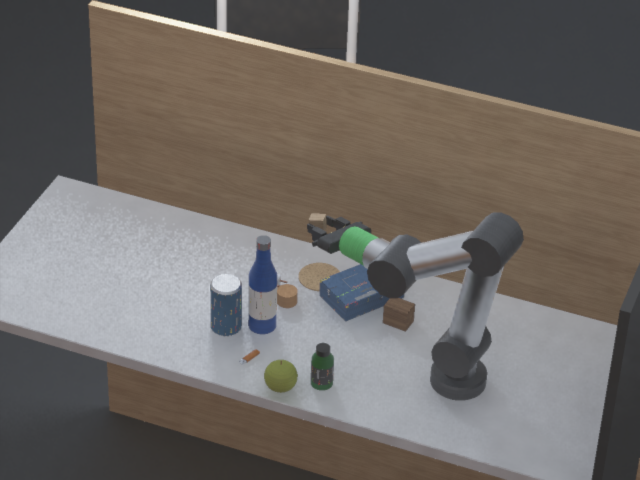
> Range to the block at (398, 313), in feet?
About 13.3 ft
> What's the straight distance from the block at (398, 313) over to the coaster at (315, 274), in feet?
About 0.8 ft
> What's the distance to the bottle at (262, 290) from the camera position, in feet?
About 13.0 ft
> For this image, determine the depth of the can at (226, 305). I need it in feet.
About 13.1 ft
> what depth is the coaster at (315, 274) at
I need it in feet.
About 13.8 ft
> Which is nearer to us in this shot, the spot at pixel (435, 369) or the spot at pixel (266, 415)?
The spot at pixel (435, 369)
